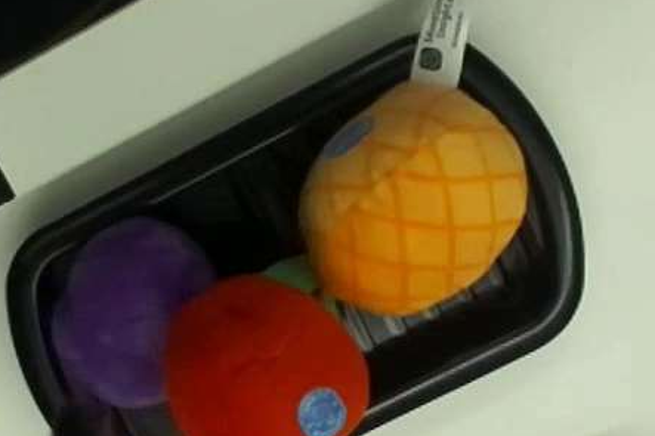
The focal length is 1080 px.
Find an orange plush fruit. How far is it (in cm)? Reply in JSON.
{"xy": [414, 194], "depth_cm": 41.7}
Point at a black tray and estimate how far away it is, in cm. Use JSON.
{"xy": [224, 191], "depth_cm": 48.7}
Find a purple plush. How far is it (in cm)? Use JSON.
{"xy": [139, 272], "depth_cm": 45.2}
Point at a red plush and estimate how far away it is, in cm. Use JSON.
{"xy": [263, 364], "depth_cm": 40.3}
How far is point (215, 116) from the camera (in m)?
0.495
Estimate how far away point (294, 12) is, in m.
0.485
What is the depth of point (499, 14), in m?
0.485
